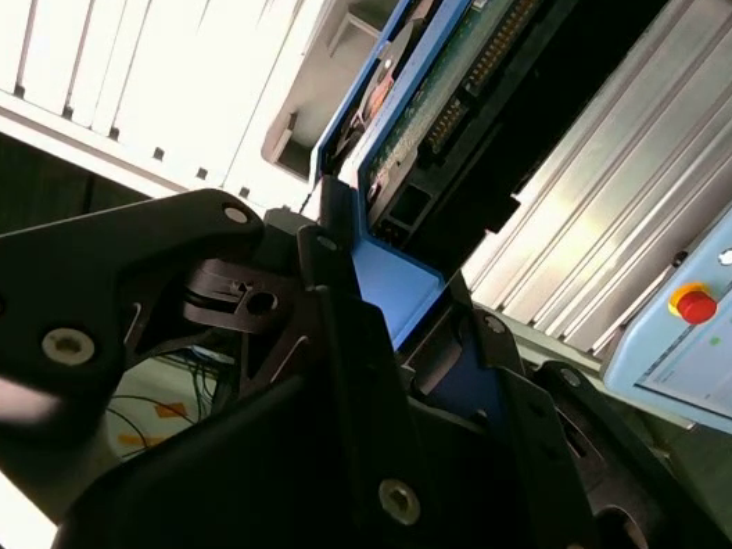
I need to know which of the surface at (290,144) and the surface at (391,539) is farther from the camera.
=> surface at (290,144)
I need to know which of the surface at (508,161) and the surface at (22,187) is farther from the camera.
=> surface at (22,187)
I need to know which of the surface at (427,520) and the surface at (653,49) is farther from the camera.
=> surface at (653,49)
How far from the camera would you say the surface at (83,308) is, in centimeters? Leave out the unit.
=> 7.2
